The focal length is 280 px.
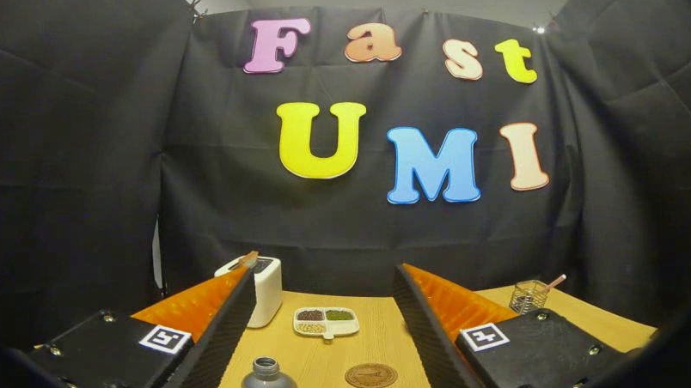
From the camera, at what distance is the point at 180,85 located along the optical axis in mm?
947

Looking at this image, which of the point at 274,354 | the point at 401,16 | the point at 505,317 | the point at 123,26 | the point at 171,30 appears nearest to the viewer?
the point at 505,317

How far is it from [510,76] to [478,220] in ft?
2.500

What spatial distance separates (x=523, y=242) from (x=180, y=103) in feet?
4.907

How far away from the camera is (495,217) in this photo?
93.4 centimetres

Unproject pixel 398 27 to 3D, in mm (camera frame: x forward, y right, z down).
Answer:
(1028, 253, -839)

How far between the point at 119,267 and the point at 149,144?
523 mm

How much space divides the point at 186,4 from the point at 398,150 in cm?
125.9

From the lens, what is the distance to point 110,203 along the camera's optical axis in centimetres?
66.7

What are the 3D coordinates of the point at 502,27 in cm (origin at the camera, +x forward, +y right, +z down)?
(106.3, 86.6, -96.9)

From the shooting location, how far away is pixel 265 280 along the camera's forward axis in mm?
563

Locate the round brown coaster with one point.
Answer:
(370, 376)

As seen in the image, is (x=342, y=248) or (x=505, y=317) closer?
(x=505, y=317)

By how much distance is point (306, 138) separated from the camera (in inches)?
37.17

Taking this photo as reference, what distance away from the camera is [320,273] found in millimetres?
892

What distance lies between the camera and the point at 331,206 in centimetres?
92.1

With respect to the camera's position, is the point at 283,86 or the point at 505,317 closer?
the point at 505,317

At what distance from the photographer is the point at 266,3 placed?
1923 mm
